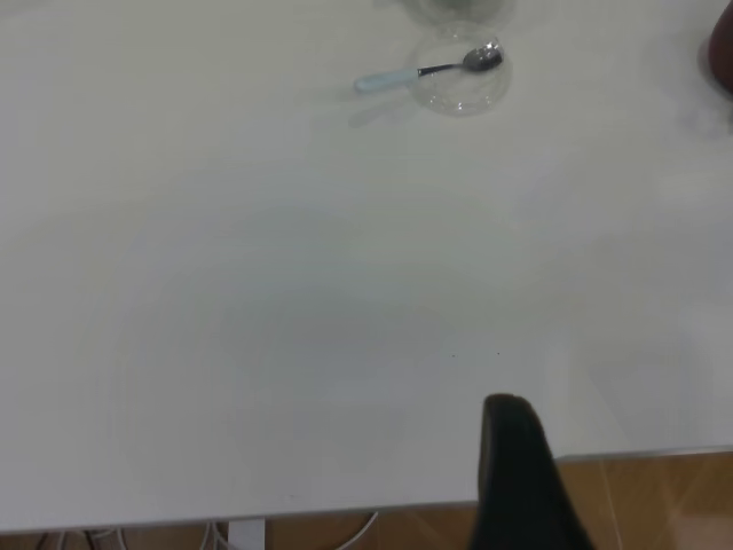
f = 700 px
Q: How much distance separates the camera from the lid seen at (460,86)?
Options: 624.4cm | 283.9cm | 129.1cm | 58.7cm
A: 58.7cm
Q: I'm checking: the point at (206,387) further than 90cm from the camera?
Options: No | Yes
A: No
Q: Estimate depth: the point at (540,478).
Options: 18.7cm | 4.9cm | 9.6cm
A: 9.6cm
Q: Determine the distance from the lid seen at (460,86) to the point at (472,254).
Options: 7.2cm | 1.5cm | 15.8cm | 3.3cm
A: 15.8cm
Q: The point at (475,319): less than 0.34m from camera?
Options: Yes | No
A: No
